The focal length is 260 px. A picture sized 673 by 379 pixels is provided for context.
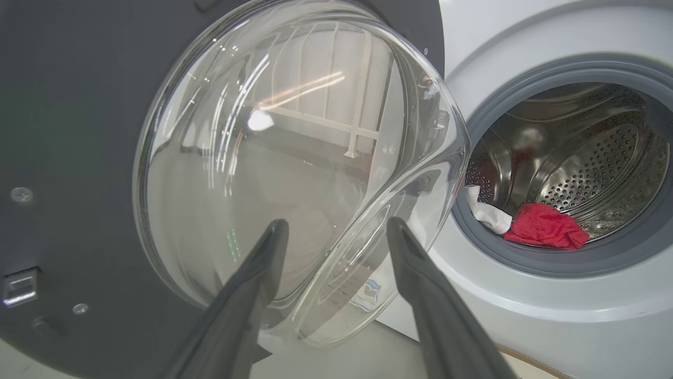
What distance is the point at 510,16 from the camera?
0.308 m

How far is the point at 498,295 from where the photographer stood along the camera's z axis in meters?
0.470

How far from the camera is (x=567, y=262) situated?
0.407 metres

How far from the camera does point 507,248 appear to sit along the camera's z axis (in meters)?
0.450

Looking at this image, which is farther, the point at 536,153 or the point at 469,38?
the point at 536,153

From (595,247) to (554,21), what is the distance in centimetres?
36.5

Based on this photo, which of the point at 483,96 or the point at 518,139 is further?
the point at 518,139

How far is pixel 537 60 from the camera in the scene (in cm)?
33.3

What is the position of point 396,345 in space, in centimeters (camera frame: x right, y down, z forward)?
(14.2, 36.3, 57.2)

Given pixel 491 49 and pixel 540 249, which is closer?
pixel 491 49

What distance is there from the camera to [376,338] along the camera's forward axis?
1.921 ft

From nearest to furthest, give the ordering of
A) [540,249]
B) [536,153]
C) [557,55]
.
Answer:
[557,55], [540,249], [536,153]

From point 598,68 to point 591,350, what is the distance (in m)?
0.460

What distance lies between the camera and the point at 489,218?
492 millimetres

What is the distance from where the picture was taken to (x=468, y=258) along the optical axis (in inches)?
18.88

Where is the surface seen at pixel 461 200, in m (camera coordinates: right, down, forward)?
(0.227, 0.029, 0.451)

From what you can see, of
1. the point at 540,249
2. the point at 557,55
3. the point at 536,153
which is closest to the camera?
the point at 557,55

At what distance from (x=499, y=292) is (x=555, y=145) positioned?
422 mm

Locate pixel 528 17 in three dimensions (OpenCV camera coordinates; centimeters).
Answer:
(24.2, -20.9, 30.3)

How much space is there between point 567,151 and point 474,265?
42.1 centimetres

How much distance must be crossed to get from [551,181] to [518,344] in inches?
16.65

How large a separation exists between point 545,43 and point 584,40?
0.041 m

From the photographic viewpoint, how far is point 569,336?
42.0 centimetres
